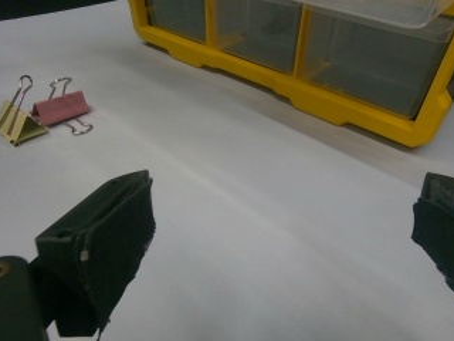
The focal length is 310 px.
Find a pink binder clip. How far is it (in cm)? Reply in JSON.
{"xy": [63, 108], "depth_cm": 28.0}
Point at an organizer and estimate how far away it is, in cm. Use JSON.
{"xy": [359, 68], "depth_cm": 26.5}
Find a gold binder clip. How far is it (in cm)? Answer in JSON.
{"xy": [14, 124], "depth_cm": 25.8}
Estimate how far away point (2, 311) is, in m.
0.05
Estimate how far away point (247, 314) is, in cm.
15.9
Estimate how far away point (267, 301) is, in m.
0.17
